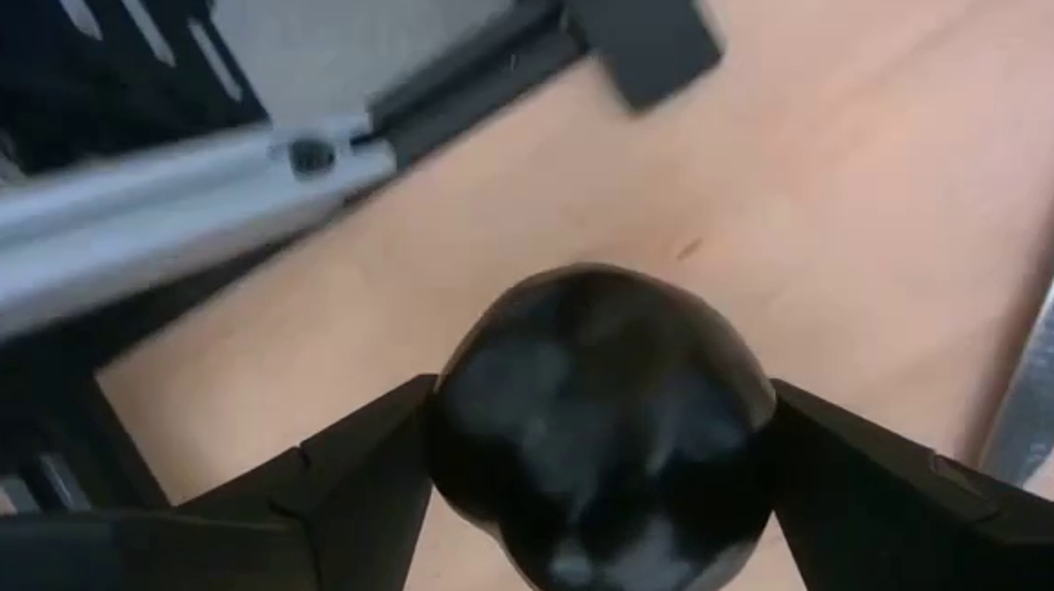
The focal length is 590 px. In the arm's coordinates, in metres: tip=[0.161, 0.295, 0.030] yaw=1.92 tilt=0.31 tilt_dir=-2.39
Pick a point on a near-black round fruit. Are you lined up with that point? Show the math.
Near-black round fruit: at (601, 430)
Going straight down, the gripper lands at: (608, 398)
Gap right in the picture: about 0.000 m
Gap up in the picture: about 0.003 m
Picture right, in the arm's axes = (cos(yaw), sin(yaw)) = (cos(1.92), sin(1.92)) = (-0.342, 0.940)
Picture up, in the arm's axes = (-sin(yaw), cos(yaw)) = (-0.940, -0.342)
Move = gap right * picture right + gap up * picture up = 0.000 * (-0.342, 0.940) + 0.003 * (-0.940, -0.342) = (-0.003, -0.001) m
Target = tip + move = (0.161, 0.295) + (-0.003, -0.001) = (0.158, 0.294) m
Length of the move = sqrt((-0.003)^2 + (-0.001)^2) = 0.003 m
Lined up (within 0.02 m)? 0.003 < 0.02, so yes
